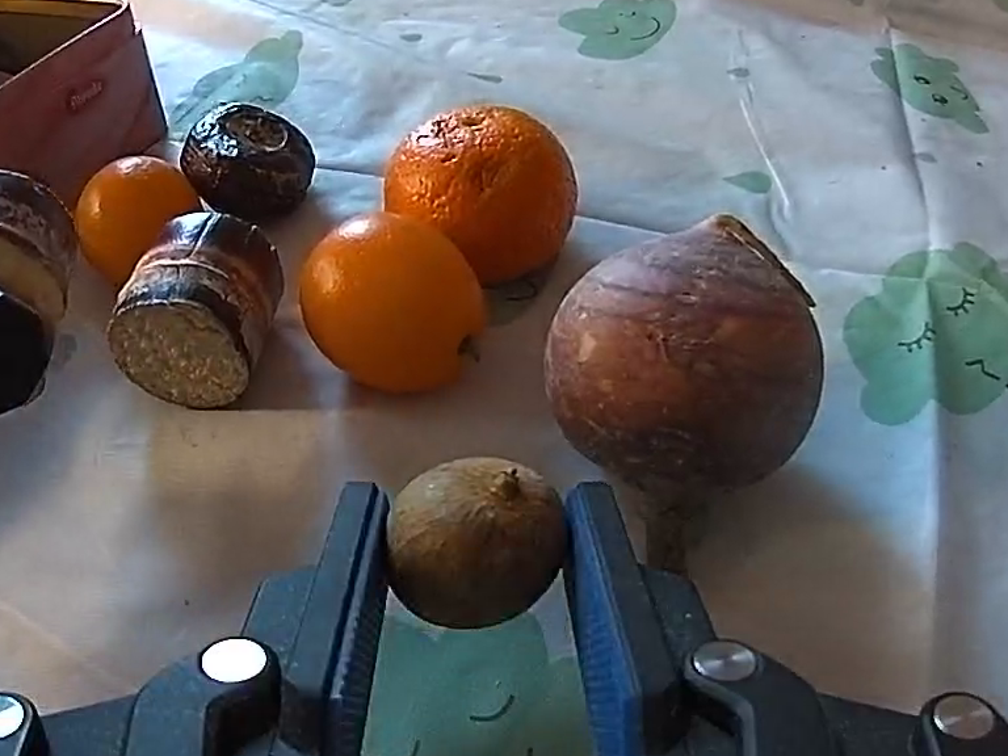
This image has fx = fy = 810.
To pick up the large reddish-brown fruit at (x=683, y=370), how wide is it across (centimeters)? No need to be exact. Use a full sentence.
In reality, the large reddish-brown fruit at (x=683, y=370) is 5 cm wide.
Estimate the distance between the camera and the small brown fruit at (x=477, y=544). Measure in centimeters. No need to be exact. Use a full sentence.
The camera depth at the small brown fruit at (x=477, y=544) is 10 cm.
